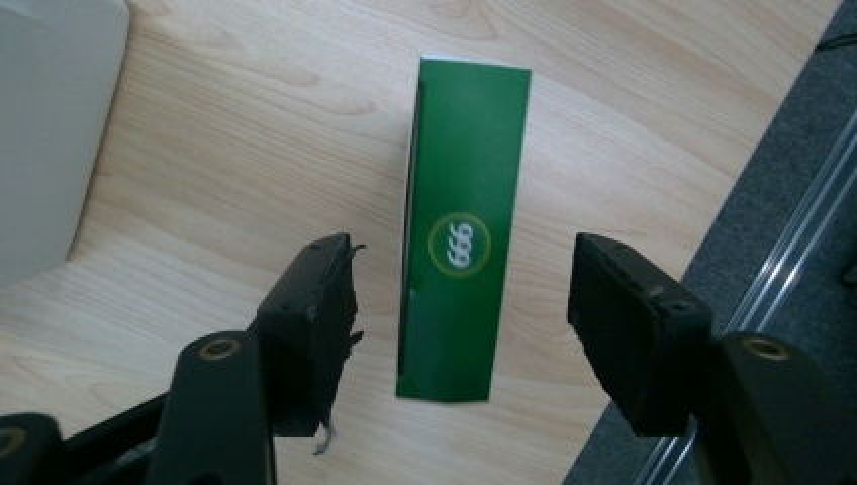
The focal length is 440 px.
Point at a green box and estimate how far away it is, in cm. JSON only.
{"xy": [471, 93], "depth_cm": 10.5}
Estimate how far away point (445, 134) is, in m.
0.11
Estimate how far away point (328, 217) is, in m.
0.25
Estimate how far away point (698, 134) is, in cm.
25.3
